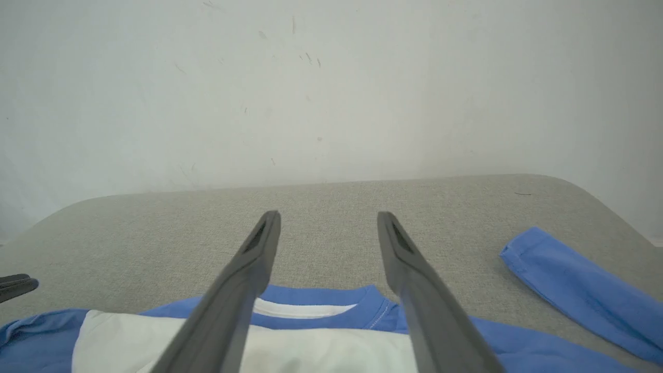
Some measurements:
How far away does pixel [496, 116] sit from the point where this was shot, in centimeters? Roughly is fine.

About 48cm from the camera.

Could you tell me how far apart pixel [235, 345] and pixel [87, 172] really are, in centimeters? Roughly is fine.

About 98cm.

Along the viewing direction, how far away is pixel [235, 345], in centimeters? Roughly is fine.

It's about 6cm away.

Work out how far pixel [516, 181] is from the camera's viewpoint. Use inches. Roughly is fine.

16in or so.

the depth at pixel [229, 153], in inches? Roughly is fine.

25in or so.

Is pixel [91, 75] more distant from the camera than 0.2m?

yes

